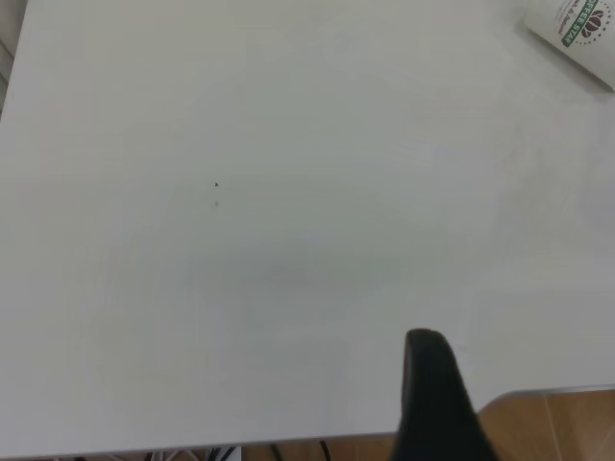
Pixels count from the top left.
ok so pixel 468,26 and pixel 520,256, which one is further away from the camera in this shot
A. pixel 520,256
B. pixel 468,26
B. pixel 468,26
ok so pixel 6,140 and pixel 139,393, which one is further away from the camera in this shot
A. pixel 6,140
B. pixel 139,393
A. pixel 6,140
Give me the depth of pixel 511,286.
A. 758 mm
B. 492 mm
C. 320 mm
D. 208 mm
B. 492 mm
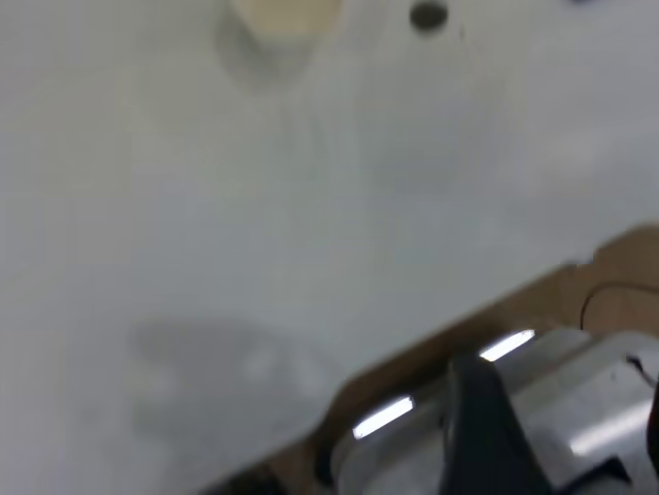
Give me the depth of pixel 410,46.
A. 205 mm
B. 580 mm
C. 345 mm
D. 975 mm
B. 580 mm
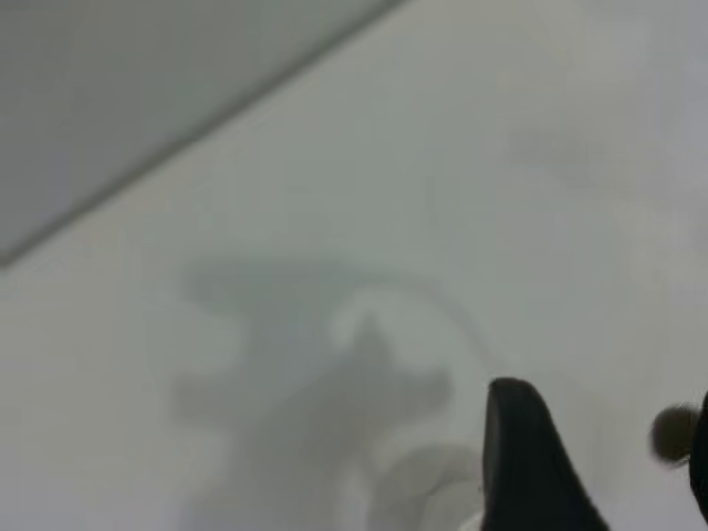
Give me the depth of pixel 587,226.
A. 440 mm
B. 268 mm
A. 440 mm
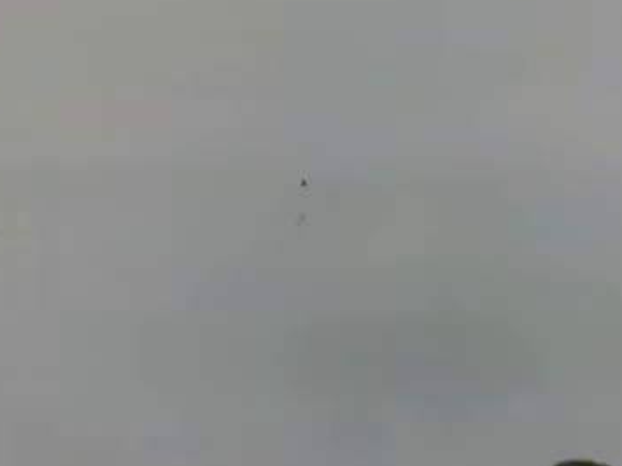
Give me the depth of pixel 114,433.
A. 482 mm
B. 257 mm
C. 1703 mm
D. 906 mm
A. 482 mm
